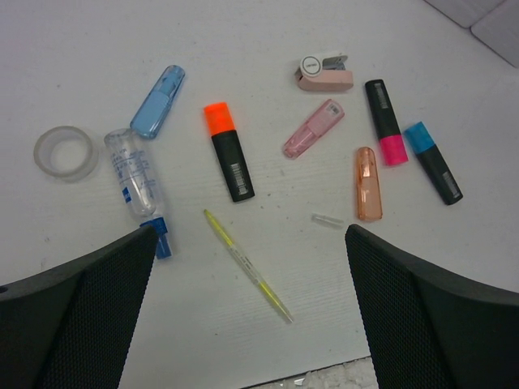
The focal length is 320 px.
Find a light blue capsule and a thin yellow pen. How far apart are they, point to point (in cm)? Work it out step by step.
Light blue capsule: pixel (158, 101), depth: about 32.0 cm
Thin yellow pen: pixel (247, 266), depth: about 31.9 cm
Gap across the image: about 19.0 cm
Depth gap = 32.0 - 31.9 = 0.1 cm
Distance = sqrt(gap across the image^2 + depth gap^2) = sqrt(19.0^2 + 0.1^2) = 19.0 cm
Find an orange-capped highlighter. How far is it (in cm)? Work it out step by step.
Pixel: (229, 151)
Opposite edges: (214, 104), (243, 200)
Size in pixels = sqrt((243 - 214)^2 + (200 - 104)^2) = 100 px
Actual size: about 10.5 cm
Depth = focal length * actual size / size in pixels = 320 * 10.5 / 100 = 33.6 cm
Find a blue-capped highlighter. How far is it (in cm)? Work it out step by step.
Pixel: (432, 162)
Opposite edges: (411, 125), (456, 202)
Size in pixels = sqrt((456 - 411)^2 + (202 - 125)^2) = 89 px
Actual size: about 10.5 cm
Depth = focal length * actual size / size in pixels = 320 * 10.5 / 89 = 37.8 cm
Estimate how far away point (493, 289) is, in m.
0.08
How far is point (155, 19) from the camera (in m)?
0.35
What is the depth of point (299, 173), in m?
0.35
